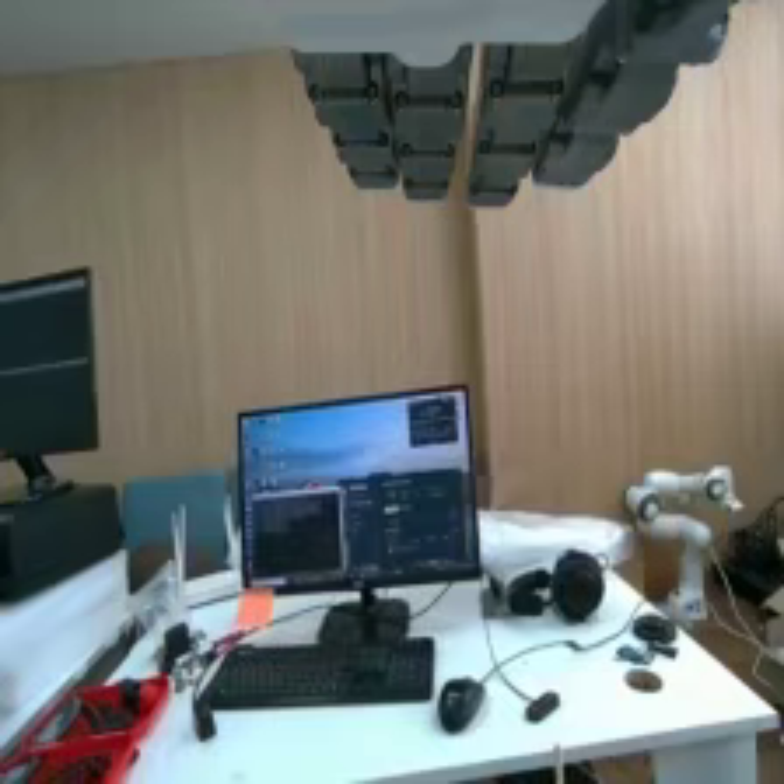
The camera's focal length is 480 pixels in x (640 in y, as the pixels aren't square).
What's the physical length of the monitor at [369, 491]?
~54.0 cm
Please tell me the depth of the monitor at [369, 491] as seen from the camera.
~109.0 cm
